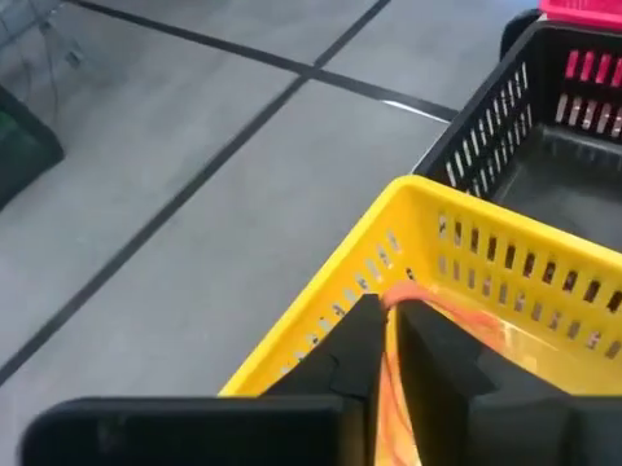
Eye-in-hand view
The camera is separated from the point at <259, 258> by 60.2 inches.
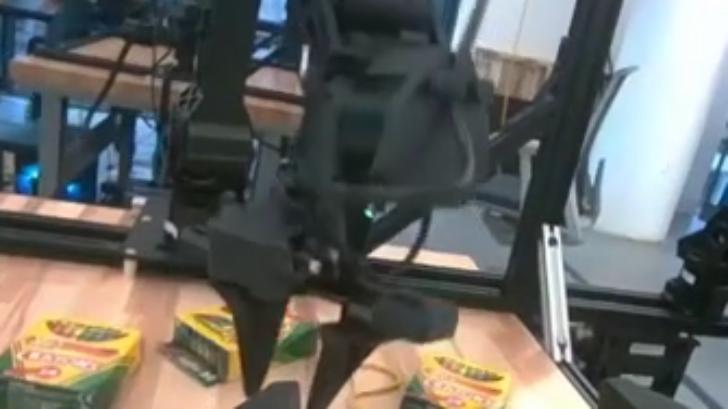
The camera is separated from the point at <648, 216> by 156.5 inches.
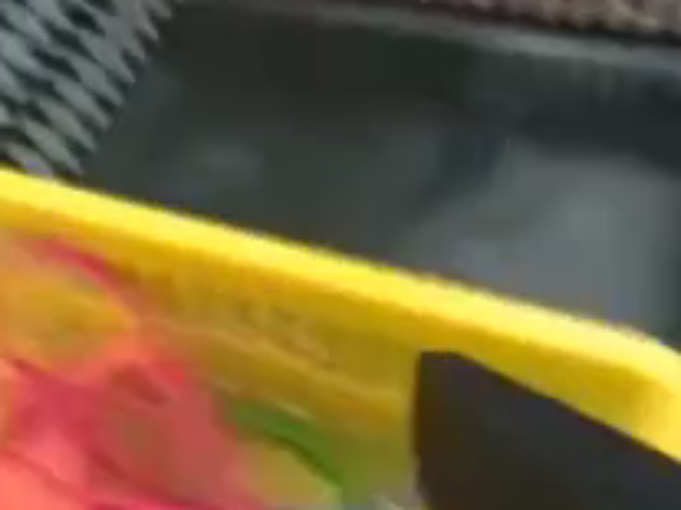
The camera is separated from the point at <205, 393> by 7.3 inches.
